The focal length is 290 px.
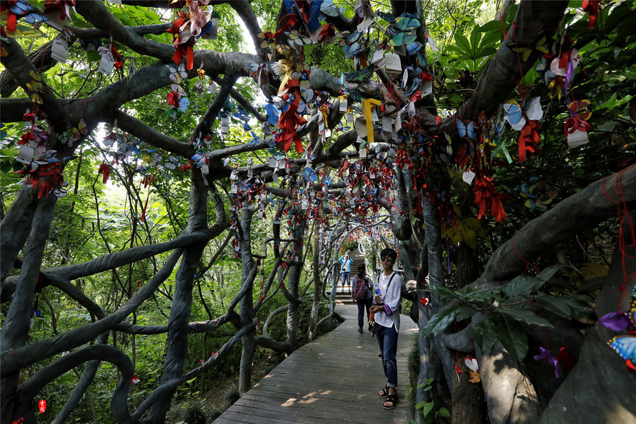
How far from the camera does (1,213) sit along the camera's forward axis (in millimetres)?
2986

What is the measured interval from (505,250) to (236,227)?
3802 mm

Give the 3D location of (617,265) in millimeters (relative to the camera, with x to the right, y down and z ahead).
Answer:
(1282, 228, 1251)

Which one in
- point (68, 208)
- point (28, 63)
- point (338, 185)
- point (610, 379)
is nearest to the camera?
point (610, 379)

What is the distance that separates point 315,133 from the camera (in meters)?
3.03

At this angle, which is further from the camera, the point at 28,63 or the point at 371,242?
the point at 371,242

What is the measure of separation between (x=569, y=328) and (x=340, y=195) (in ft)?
16.8

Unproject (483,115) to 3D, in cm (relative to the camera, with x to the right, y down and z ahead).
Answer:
(94, -55, 166)

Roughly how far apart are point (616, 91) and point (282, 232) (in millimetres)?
13444

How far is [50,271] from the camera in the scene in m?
1.97

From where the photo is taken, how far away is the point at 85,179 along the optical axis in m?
4.75

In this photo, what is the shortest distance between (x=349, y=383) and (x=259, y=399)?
4.25ft

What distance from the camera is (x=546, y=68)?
1240 millimetres

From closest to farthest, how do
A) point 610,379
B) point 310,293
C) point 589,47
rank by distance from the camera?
point 610,379
point 589,47
point 310,293

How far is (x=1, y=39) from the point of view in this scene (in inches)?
38.7

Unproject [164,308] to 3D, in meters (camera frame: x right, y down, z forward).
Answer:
(-3.62, 2.27, 6.90)

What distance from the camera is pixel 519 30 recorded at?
1.18 m

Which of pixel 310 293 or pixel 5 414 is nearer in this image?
pixel 5 414

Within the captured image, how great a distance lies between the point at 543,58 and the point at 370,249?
15071 millimetres

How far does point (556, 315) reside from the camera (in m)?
1.51

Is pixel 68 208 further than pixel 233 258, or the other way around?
pixel 233 258

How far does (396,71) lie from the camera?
1.41 metres

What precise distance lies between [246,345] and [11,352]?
126 inches
